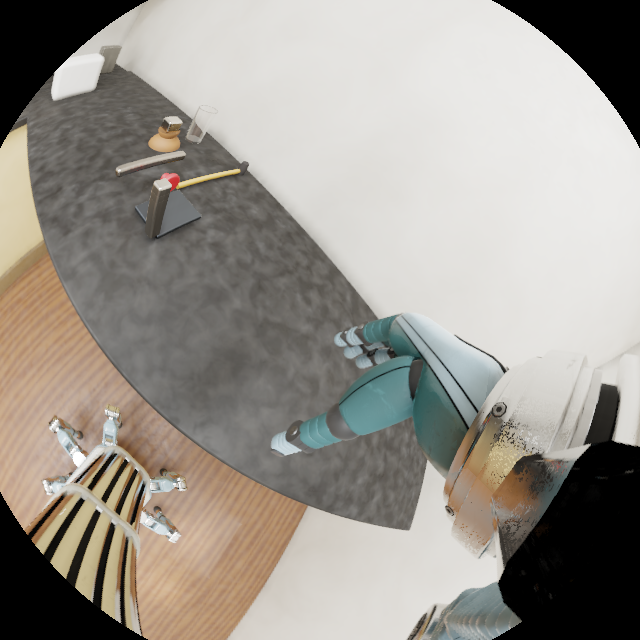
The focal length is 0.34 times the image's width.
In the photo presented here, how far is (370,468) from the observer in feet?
1.641

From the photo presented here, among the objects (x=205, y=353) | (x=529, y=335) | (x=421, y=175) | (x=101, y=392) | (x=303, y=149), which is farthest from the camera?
(x=101, y=392)

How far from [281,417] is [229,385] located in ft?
0.404

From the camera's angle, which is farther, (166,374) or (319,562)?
(319,562)

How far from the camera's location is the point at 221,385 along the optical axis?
0.348m

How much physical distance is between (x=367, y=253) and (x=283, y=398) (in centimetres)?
51.8

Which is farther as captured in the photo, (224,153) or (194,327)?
(224,153)

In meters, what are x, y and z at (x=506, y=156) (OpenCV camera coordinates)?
(0.501, -0.439, 0.312)

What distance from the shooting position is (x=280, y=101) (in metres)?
0.435

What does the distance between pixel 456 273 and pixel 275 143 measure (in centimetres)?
72.5

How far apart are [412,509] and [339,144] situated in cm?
125.0

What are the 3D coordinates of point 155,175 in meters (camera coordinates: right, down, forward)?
(-0.422, -0.371, 0.361)

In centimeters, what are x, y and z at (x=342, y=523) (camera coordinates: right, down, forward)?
(13.4, 120.8, 89.7)

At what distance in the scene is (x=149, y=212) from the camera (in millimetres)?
270

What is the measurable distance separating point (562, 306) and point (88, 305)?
50.72 inches

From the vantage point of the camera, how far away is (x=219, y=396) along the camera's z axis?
33.7 centimetres

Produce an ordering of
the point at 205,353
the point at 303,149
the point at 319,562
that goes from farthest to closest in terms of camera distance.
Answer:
1. the point at 319,562
2. the point at 303,149
3. the point at 205,353

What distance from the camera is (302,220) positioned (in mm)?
699

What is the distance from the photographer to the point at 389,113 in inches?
14.98

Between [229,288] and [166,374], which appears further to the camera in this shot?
[229,288]

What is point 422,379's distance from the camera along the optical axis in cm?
6.6

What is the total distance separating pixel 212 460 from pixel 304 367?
0.978 m

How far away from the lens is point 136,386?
0.245 meters
